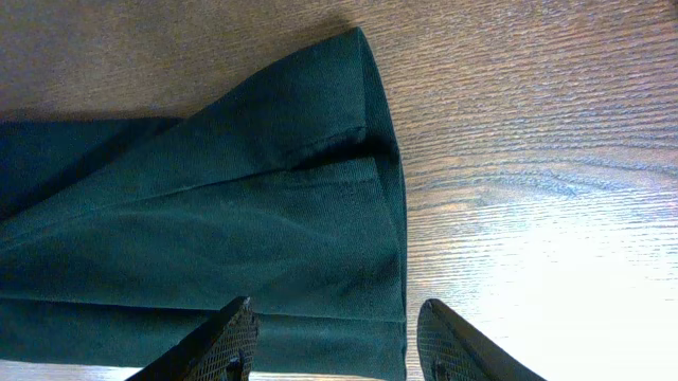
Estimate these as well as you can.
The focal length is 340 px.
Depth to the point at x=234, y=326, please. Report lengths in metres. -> 0.081 m
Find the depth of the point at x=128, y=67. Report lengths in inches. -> 8.2 in
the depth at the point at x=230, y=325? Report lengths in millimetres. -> 77 mm
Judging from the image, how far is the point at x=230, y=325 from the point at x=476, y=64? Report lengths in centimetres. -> 16.1 cm
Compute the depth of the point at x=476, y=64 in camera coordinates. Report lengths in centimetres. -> 17.0 cm
